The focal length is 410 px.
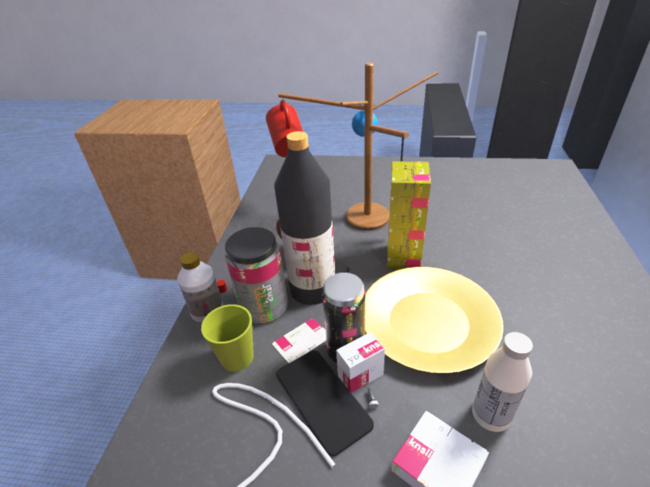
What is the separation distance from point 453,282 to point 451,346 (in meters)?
0.140

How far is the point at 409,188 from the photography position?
70.4 cm

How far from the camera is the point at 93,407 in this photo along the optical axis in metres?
1.540

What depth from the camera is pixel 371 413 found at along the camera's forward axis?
0.592 m

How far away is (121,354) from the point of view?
1.723m

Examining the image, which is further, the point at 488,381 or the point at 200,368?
the point at 200,368

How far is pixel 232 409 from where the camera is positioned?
60.9 centimetres

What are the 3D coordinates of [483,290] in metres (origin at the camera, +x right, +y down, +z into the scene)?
(0.281, 0.084, 0.733)

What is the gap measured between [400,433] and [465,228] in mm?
499

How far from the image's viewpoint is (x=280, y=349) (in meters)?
0.687

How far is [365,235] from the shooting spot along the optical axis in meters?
0.914

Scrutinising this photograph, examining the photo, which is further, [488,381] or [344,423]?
[344,423]

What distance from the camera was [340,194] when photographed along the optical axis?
3.453ft

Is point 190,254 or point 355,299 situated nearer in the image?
point 355,299

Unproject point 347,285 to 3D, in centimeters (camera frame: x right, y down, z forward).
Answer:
(3.1, 5.9, 58.4)

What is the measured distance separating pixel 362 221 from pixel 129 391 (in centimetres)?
122.3

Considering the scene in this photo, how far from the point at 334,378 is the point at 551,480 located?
0.303 meters
